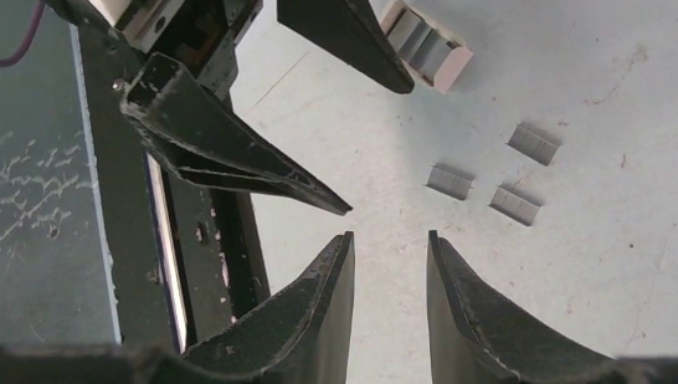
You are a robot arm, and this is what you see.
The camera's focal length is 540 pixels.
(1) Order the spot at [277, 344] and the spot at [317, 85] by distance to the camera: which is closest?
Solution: The spot at [277, 344].
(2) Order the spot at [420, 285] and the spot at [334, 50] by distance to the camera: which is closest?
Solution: The spot at [334, 50].
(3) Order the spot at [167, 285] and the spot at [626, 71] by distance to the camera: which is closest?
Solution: The spot at [626, 71].
